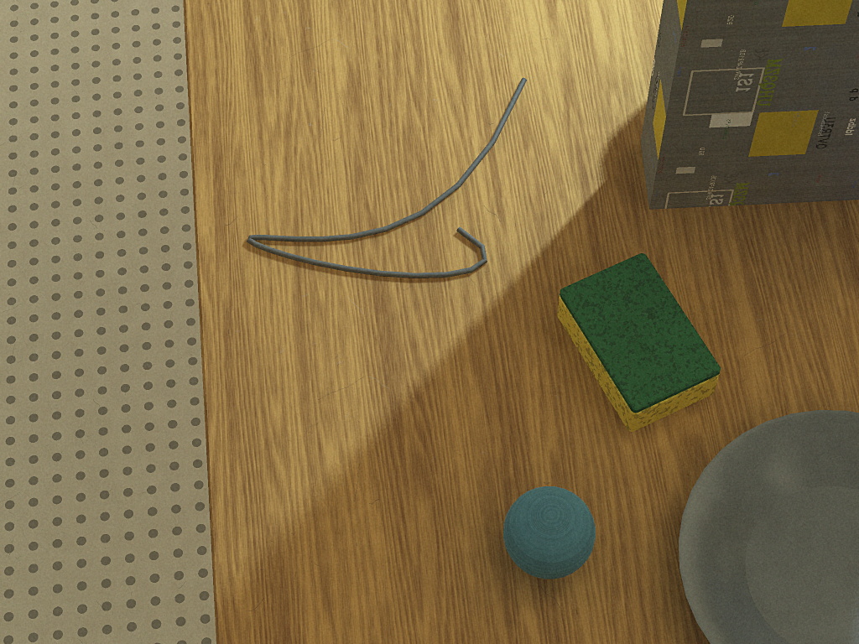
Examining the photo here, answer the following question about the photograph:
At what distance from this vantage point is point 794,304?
1.18m

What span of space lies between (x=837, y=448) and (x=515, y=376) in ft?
0.70

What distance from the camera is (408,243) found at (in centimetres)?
121.0

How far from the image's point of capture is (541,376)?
1.16 meters

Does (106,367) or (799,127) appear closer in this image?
(799,127)

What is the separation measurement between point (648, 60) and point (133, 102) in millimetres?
1292

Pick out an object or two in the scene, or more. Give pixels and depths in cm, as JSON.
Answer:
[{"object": "ball", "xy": [549, 532], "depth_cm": 104.5}]

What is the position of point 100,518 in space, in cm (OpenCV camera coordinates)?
(-40.2, 24.0, 213.0)

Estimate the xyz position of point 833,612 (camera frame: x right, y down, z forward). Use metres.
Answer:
(0.248, 0.178, 1.071)

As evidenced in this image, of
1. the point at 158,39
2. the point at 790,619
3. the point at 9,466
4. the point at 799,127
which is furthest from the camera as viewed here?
the point at 158,39

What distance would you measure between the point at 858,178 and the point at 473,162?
0.27 metres

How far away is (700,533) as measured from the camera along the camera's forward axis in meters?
1.08

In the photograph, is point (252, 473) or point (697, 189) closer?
point (252, 473)

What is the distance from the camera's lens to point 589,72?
128.0 cm

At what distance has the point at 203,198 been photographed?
1230mm

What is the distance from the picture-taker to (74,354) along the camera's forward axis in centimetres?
224.2

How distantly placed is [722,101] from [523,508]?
0.953ft

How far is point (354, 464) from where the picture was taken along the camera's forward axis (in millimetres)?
1128
